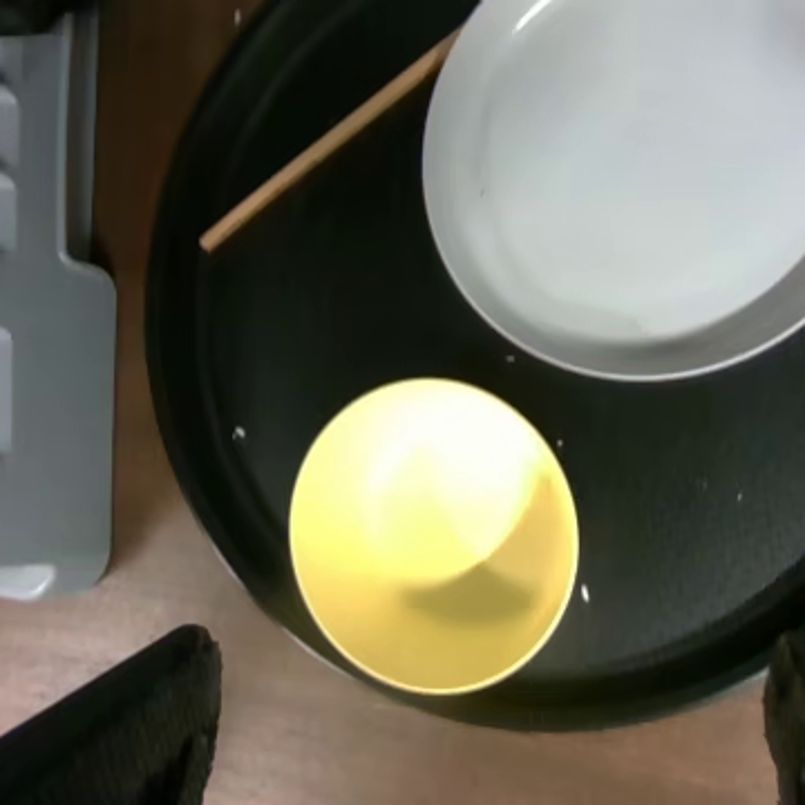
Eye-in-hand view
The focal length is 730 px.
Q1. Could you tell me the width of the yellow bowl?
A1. 0.118 m

